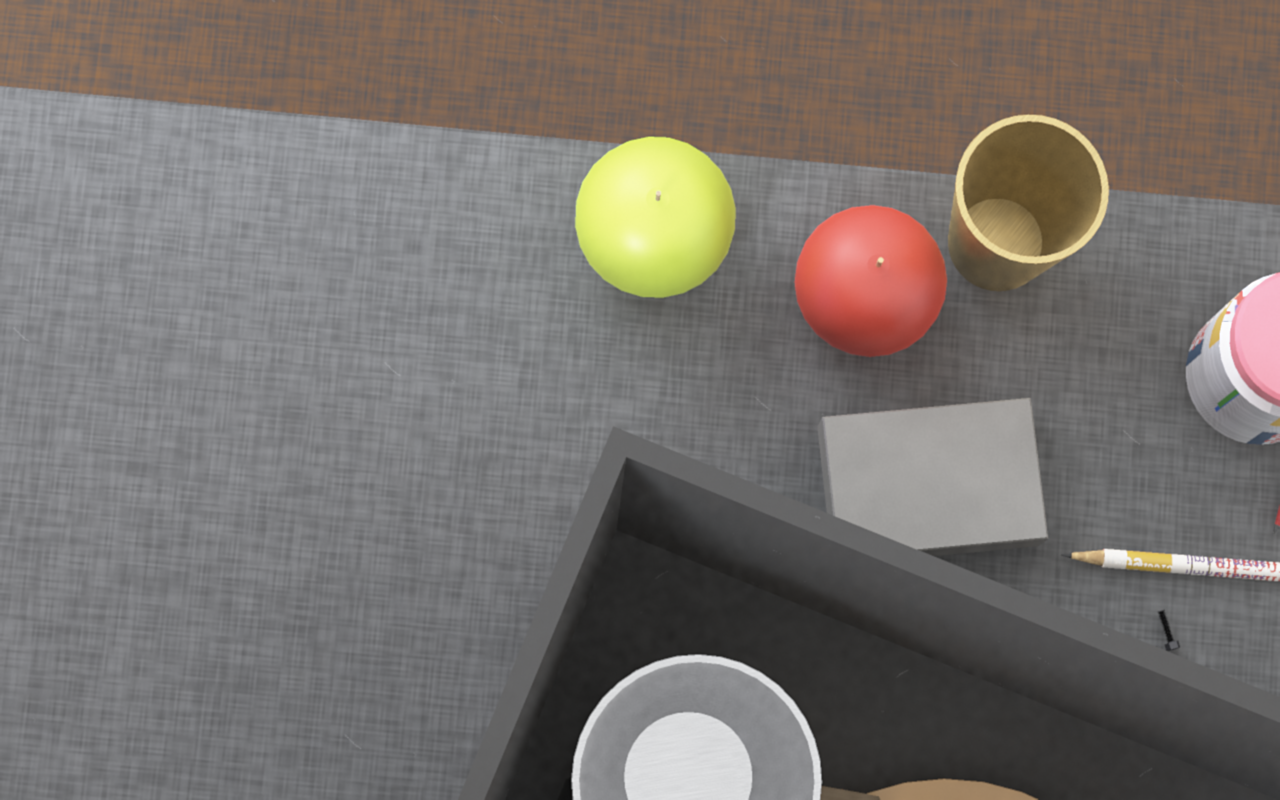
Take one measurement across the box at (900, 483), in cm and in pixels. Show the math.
True span ≈ 10.3 cm
Edges: (824, 491), (1039, 471)
Span in the image = √((1039 − 824)² + (491 − 471)²) = 216 px
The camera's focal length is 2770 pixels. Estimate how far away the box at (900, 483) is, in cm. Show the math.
Depth = focal length × true span ÷ span in the image = 2770 × 10.3 ÷ 216 = 132.1 cm
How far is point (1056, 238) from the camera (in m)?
1.331
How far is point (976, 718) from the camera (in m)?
1.316
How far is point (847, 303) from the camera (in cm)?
129.2
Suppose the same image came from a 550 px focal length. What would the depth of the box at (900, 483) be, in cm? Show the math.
Depth = focal length × true span ÷ span in the image = 550 × 10.3 ÷ 216 = 26.2 cm
